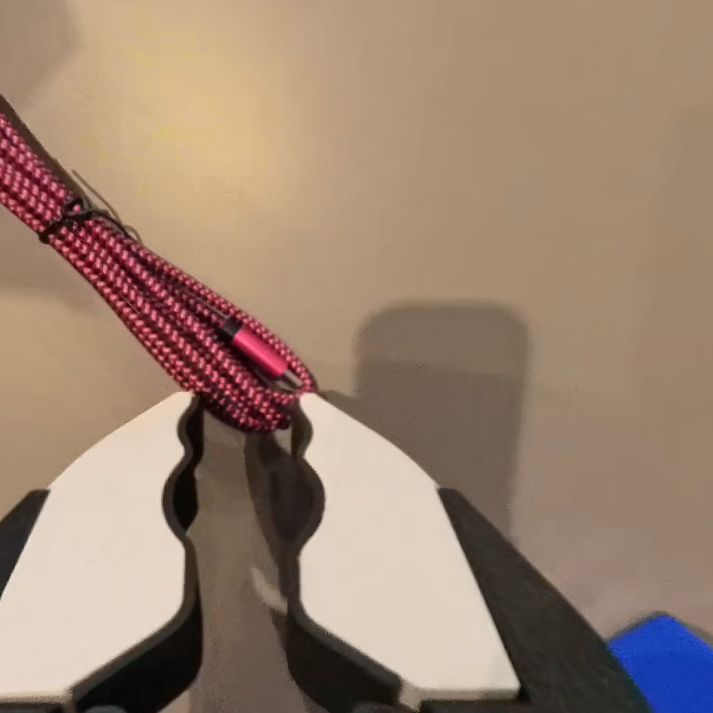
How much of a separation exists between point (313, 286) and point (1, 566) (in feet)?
0.37

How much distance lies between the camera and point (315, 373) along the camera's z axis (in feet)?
0.53

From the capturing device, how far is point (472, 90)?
153 mm

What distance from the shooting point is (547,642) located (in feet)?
0.23

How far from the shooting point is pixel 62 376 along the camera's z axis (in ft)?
0.50

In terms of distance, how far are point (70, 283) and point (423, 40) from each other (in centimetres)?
11.5

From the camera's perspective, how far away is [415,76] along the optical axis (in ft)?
0.49

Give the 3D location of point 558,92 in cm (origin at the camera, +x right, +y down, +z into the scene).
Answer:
(4.7, -6.4, 15.5)

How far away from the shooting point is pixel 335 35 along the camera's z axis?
147 mm

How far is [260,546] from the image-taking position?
0.558ft

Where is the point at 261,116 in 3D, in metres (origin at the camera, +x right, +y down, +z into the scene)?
(-0.028, -0.062, 0.148)

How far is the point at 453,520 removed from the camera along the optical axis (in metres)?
0.09

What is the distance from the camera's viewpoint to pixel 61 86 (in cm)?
14.1

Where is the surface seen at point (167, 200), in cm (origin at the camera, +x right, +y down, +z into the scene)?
(-5.5, -4.4, 14.9)

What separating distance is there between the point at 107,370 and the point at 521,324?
125 millimetres
